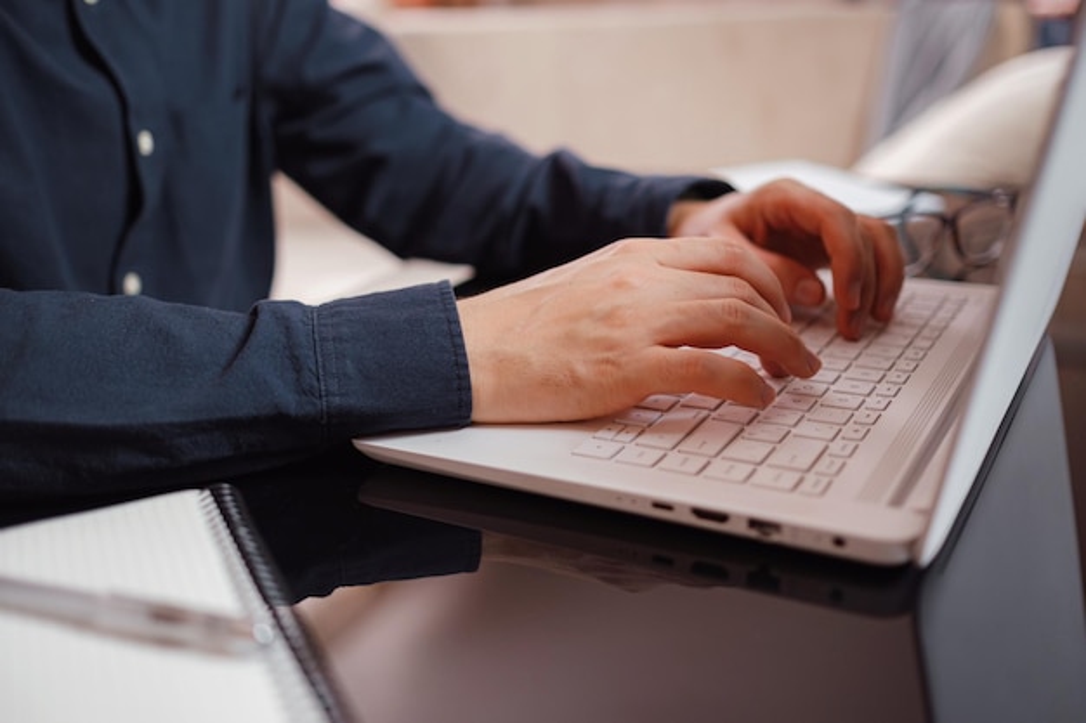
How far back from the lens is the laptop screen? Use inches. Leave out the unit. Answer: 27.2
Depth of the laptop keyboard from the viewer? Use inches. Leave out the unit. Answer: 32.9
